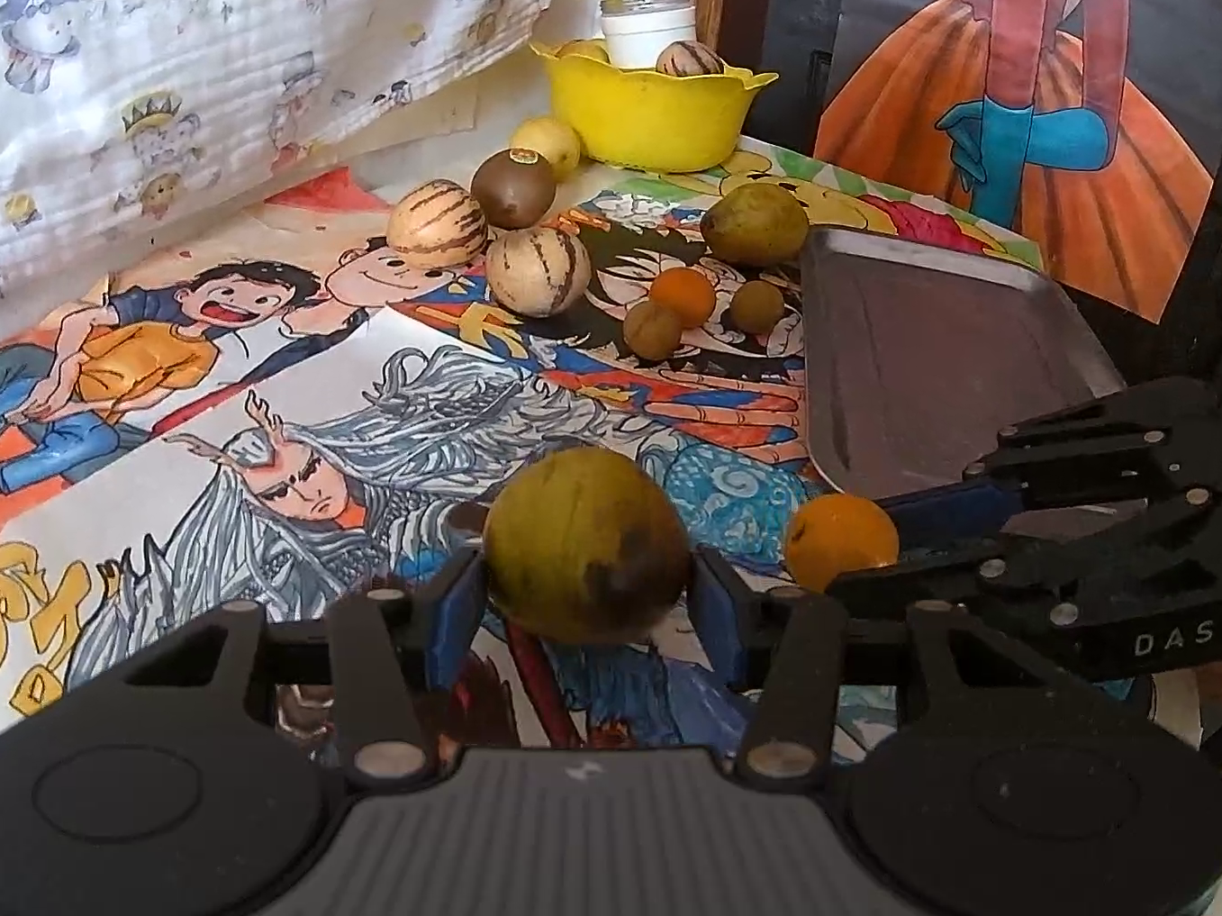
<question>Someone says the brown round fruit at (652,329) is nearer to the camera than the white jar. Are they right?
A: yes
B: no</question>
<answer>A</answer>
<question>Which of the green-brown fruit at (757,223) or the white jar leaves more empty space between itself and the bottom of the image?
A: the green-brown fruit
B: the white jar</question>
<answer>B</answer>
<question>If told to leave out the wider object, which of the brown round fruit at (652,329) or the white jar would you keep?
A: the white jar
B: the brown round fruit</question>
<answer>B</answer>
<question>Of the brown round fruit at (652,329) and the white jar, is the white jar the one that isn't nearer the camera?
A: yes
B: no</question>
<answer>A</answer>
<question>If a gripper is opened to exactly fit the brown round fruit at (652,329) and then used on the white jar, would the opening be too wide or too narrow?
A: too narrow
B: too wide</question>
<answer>A</answer>
